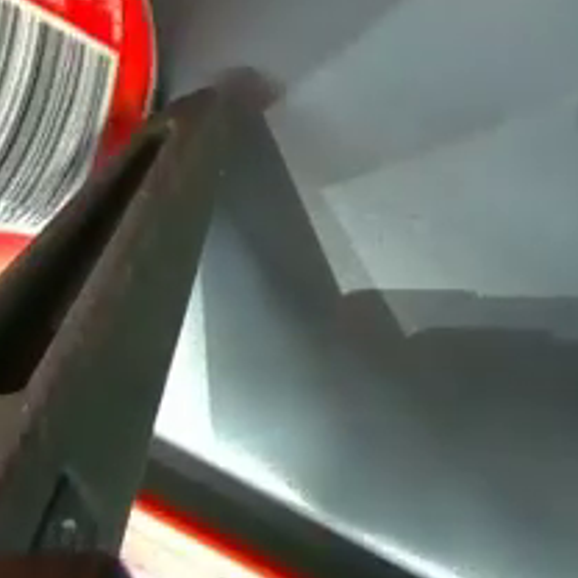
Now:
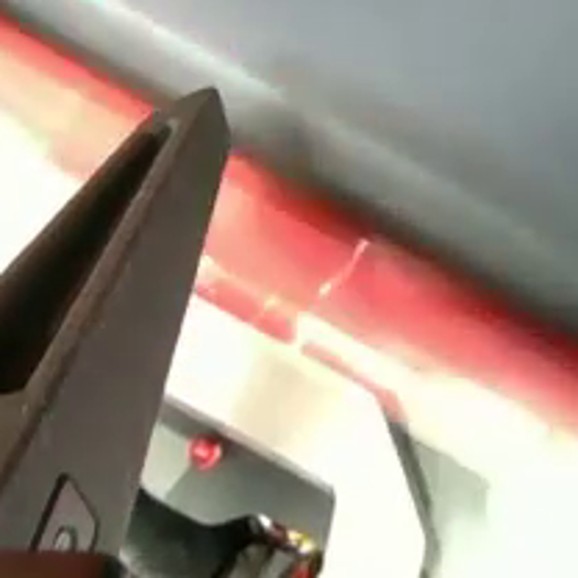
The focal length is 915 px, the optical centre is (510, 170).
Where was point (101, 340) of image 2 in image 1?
on the gripper
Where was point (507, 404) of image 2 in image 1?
out of view
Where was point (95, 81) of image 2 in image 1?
out of view
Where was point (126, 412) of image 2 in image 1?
on the gripper
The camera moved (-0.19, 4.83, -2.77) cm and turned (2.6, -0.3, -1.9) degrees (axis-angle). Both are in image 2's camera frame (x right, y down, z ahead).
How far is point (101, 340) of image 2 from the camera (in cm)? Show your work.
In image 1: it moves with the camera, so can't triangulate
Depth ≈ 8.8 cm
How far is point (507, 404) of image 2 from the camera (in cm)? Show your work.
In image 1: out of view, so can't triangulate
Depth ≈ 13.6 cm
